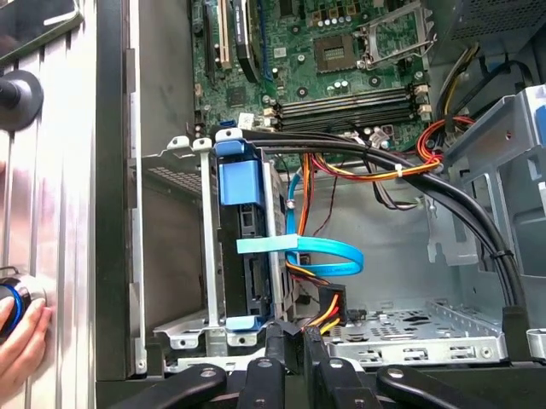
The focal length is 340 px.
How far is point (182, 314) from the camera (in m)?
0.29
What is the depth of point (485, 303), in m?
0.27
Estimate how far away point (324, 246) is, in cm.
18.4
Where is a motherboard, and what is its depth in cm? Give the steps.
Location: (287, 66)
Edge pixels: (194, 75), (426, 75)
Apparent size = 426 - 194 = 232 px
True size ≈ 24.8 cm
Distance = focal length · true size / apparent size = 340 · 24.8 / 232 = 36.3 cm
